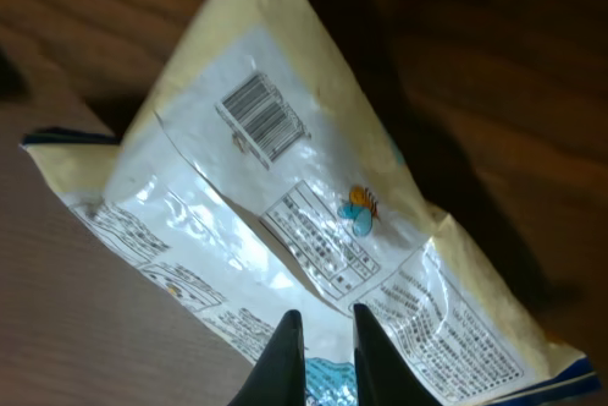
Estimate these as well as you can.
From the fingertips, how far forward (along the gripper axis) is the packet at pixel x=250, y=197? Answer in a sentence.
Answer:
Only counting the approach direction, the packet at pixel x=250, y=197 is forward of the fingertip plane by 5.1 cm.
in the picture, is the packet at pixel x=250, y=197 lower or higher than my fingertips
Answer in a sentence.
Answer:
In the picture, the packet at pixel x=250, y=197 appears higher than the fingertips.
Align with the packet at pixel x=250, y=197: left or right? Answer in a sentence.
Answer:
Relative to my fingers, the packet at pixel x=250, y=197 is on my left.
